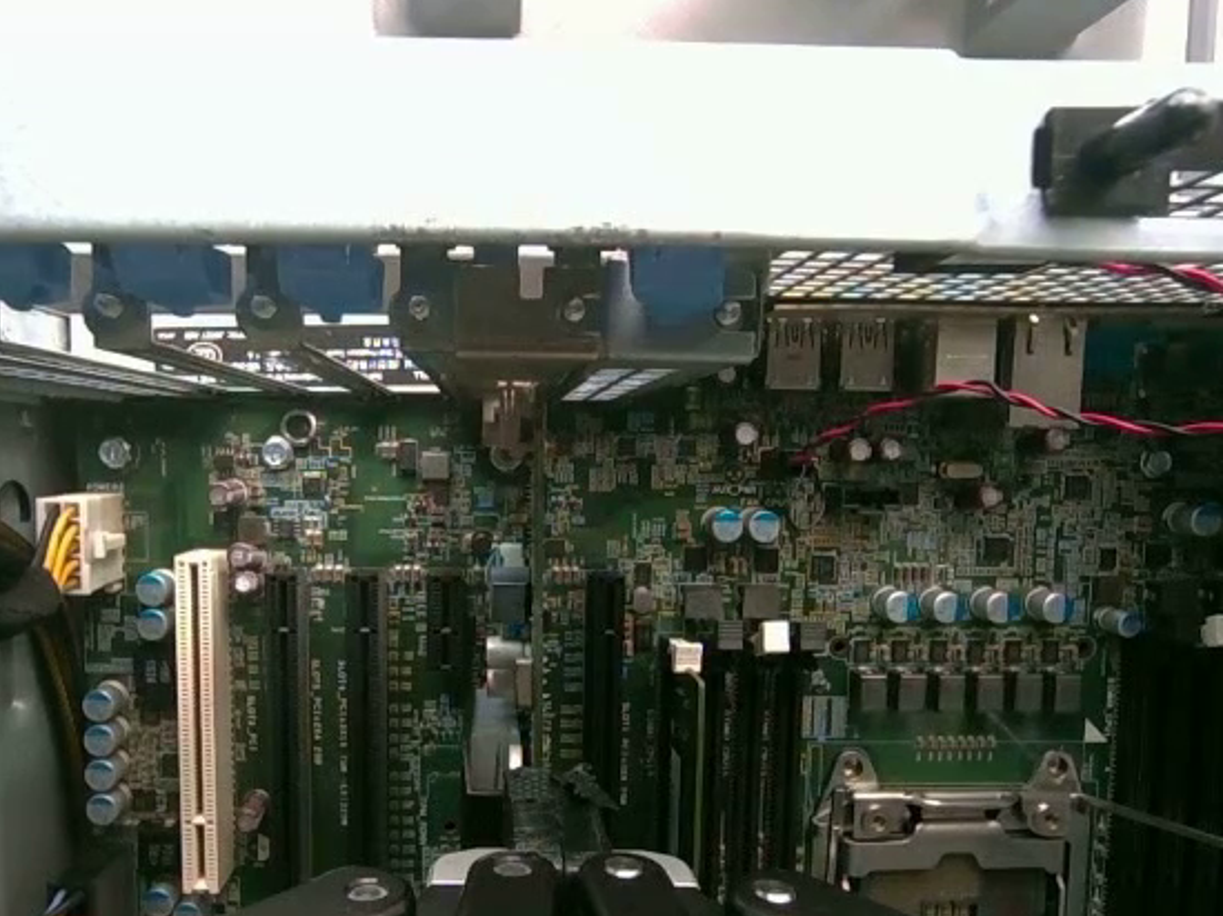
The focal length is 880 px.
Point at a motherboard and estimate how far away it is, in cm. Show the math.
Location: (790, 623)
Edge pixels: (85, 616), (1120, 657)
Apparent size = sqrt((1120 - 85)^2 + (657 - 616)^2) = 1036 px
Real size: about 27.4 cm
Distance = focal length * real size / apparent size = 880 * 27.4 / 1036 = 23.3 cm
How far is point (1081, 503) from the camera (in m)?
0.228
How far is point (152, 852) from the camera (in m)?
0.229
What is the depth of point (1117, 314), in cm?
19.3
